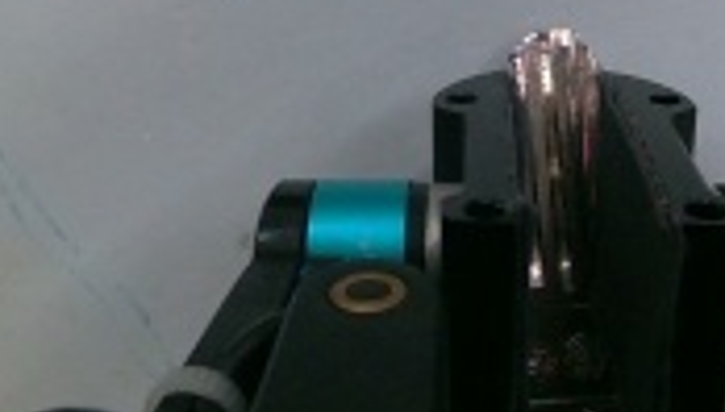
Query: Of pixel column 168, row 326 and pixel column 397, row 243, which sits deeper in the scene?
Result: Pixel column 168, row 326.
Query: What's the distance from my viewpoint to pixel column 327, row 347? Use centimeters. No need to be exact.
Result: Roughly 6 cm.
Query: From where the camera is, is pixel column 381, row 52 the more distant one compared to pixel column 460, row 222?
Result: Yep.
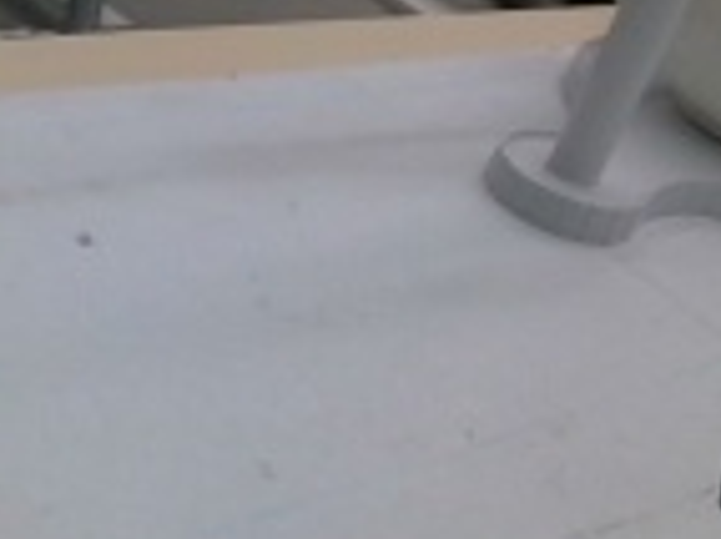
Query: Of pixel column 83, row 259 and pixel column 108, row 425, which sits deeper in the scene?
Result: Pixel column 83, row 259.
Query: What's the distance from my viewpoint to pixel column 52, row 481? Use centimeters. No need to be exact.
Result: Roughly 25 cm.
Query: From where the camera is, is pixel column 562, row 37 the more distant one compared to pixel column 446, row 158?
Result: Yep.
